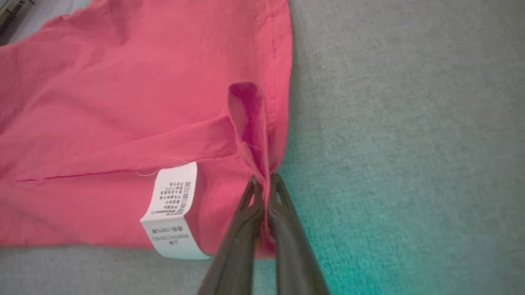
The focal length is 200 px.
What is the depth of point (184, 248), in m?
0.10
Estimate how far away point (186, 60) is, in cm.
15.4
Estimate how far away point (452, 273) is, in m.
0.09
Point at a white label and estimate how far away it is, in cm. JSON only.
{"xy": [163, 220], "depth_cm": 9.9}
